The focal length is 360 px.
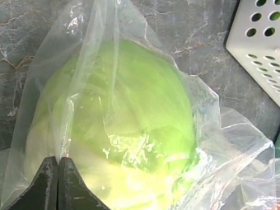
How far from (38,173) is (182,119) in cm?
8.1

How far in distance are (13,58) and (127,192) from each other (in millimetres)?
96

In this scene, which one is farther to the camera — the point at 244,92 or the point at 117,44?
the point at 244,92

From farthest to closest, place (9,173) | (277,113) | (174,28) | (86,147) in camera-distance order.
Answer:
(277,113) → (174,28) → (9,173) → (86,147)

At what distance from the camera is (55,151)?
0.14 m

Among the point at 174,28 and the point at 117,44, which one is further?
the point at 174,28

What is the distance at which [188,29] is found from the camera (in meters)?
0.31

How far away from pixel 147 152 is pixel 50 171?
5.0cm

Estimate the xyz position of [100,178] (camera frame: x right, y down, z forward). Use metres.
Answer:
(-0.017, 0.030, 0.147)

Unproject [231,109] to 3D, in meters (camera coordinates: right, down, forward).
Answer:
(0.090, 0.006, 0.393)

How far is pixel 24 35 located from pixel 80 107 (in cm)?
6.9

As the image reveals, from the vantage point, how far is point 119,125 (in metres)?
0.15

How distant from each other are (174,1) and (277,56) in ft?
0.35

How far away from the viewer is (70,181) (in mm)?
111

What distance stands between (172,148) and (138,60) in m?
0.04

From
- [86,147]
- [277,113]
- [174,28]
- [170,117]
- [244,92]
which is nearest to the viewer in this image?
[86,147]

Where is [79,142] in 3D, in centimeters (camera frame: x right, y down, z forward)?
(-2.5, 1.6, 14.5)

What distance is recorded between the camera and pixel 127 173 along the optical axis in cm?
15.3

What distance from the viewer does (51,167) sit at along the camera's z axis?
12.6 cm

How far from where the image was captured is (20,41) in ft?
0.62

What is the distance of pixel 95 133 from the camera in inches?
5.84

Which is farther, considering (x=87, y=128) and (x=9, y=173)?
(x=9, y=173)

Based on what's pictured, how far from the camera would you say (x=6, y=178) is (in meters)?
0.19
